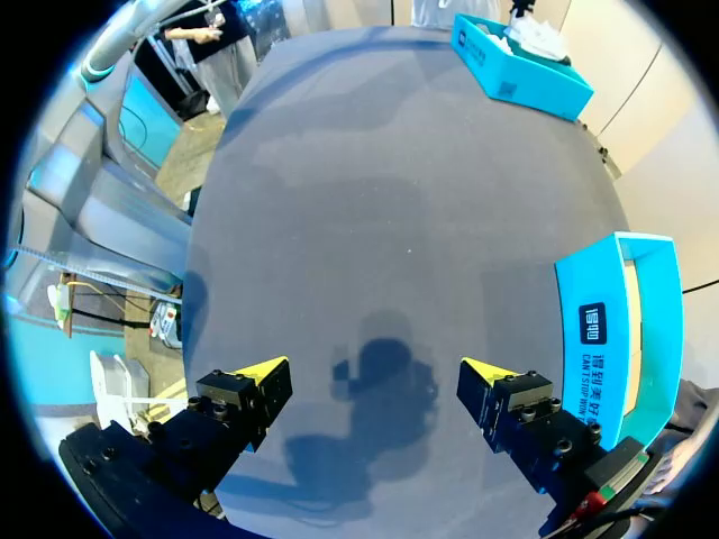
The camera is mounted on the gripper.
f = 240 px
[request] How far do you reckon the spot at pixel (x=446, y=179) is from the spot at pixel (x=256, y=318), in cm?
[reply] roughly 36.1 cm
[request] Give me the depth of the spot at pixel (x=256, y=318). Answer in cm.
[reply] Somewhere near 31.1 cm.
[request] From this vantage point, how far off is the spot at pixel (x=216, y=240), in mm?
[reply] 342 mm, roughly.
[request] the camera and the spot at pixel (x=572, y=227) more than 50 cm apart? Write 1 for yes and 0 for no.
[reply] 0
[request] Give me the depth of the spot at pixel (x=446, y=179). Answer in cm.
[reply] 34.3 cm from the camera.
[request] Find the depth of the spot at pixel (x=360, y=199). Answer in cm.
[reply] Roughly 34.1 cm from the viewpoint.
